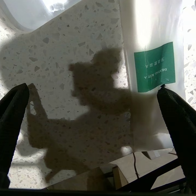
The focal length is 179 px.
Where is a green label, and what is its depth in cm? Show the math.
Location: (154, 66)
Endpoints: (136, 69), (174, 65)
Span in pixels = √((174 − 136)² + (69 − 65)²) = 38 px
True span ≈ 2.7 cm
Distance = focal length × true span ÷ span in pixels = 179 × 2.7 ÷ 38 = 12.7 cm
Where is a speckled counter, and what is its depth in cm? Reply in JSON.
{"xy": [57, 41], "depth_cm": 12.3}
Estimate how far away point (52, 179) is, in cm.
17.8
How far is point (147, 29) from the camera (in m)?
0.11
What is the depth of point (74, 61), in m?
0.13
